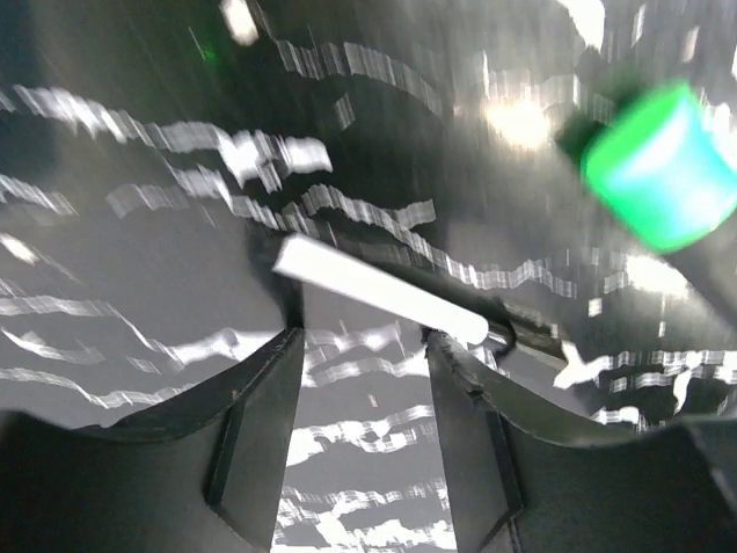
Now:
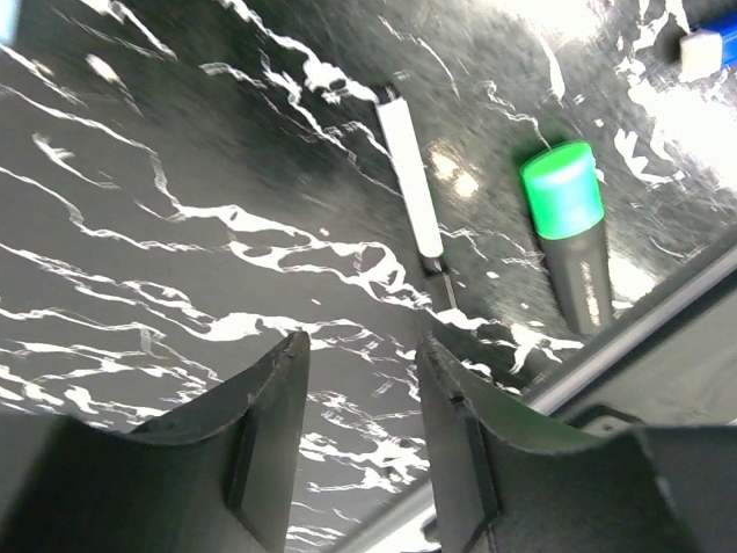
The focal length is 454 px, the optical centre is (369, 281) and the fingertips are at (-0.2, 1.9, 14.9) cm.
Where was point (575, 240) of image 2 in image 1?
[714, 236]
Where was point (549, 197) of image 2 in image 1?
[643, 196]
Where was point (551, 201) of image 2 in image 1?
[647, 201]
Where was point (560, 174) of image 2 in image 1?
[648, 154]
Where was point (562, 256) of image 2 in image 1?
[701, 264]
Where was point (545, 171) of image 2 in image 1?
[622, 156]
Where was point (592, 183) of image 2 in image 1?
[708, 146]
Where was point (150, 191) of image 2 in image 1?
[138, 351]
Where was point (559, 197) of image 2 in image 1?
[658, 191]
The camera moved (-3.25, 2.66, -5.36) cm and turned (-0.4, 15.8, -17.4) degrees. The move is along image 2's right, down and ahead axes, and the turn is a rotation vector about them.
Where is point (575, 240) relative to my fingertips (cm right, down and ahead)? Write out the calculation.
Match in image 1: (714, 236)
Lens distortion: small
Corrected for the turn = (714, 236) rotated by (0.4, -15.8, 17.4) degrees = (547, 312)
Parallax in y = 312 - 240 = 72 px
Pixels from centre = 312 - 281 = 31 px
Depth = (focal length · move down - pixels from centre · move ahead) / parallax = (454 · 2.66 - 31 · (-5.36)) / 72 = (1207.64 - (-166.16)) / 72 = 1373.8 / 72 = 19.1 cm
Right of the camera = (x - centre x) · depth / focal length = (575 - 369) · 19.1 / 454 = 8.7 cm
Down from the camera = (y - centre y) · depth / focal length = (240 - 281) · 19.1 / 454 = -1.7 cm
Offset = (right, down, depth) - fingertips = (8.7, -1.7, 19.1) - (-0.2, 1.9, 14.9) = (8.9, -3.6, 4.2) cm
Between the fingers? no
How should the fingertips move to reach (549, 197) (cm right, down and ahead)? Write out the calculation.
Match in image 1: (643, 196)
Lens distortion: small
Corrected for the turn = (643, 196) rotated by (0.4, -15.8, 17.4) degrees = (506, 261)
Parallax in y = 261 - 197 = 64 px
Pixels from centre = 261 - 281 = -20 px
Depth = (focal length · move down - pixels from centre · move ahead) / parallax = (454 · 2.66 - (-20) · (-5.36)) / 64 = (1207.64 - 107.2) / 64 = 1100.44 / 64 = 17.2 cm
Right of the camera = (x - centre x) · depth / focal length = (549 - 369) · 17.2 / 454 = 6.8 cm
Down from the camera = (y - centre y) · depth / focal length = (197 - 281) · 17.2 / 454 = -3.2 cm
Offset = (right, down, depth) - fingertips = (6.8, -3.2, 17.2) - (-0.2, 1.9, 14.9) = (7.0, -5.1, 2.3) cm
Between the fingers? no
